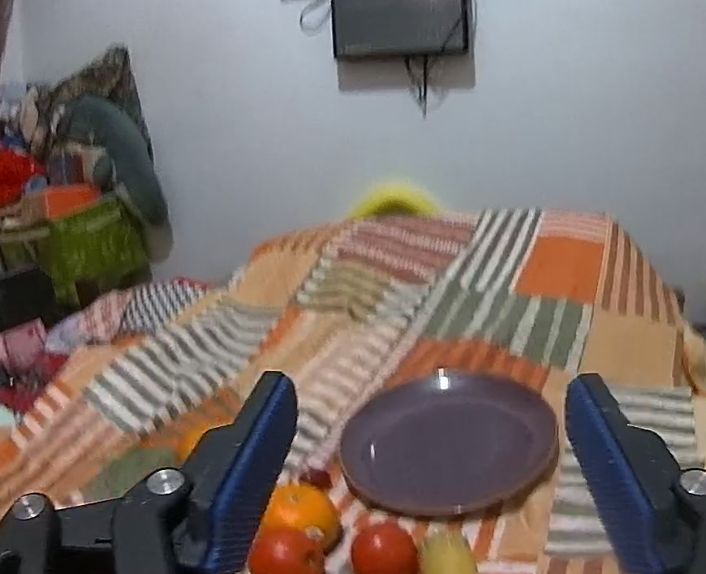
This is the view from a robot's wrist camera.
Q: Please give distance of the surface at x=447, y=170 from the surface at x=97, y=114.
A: ~124.0 cm
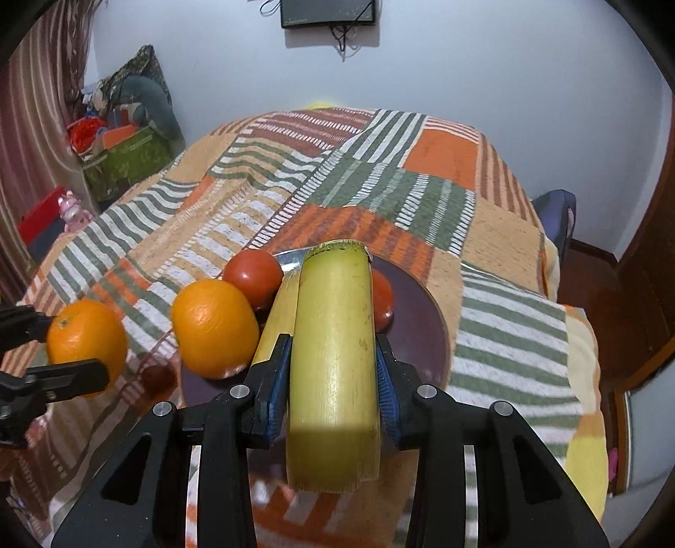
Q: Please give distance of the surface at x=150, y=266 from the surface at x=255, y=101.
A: ~118.2 cm
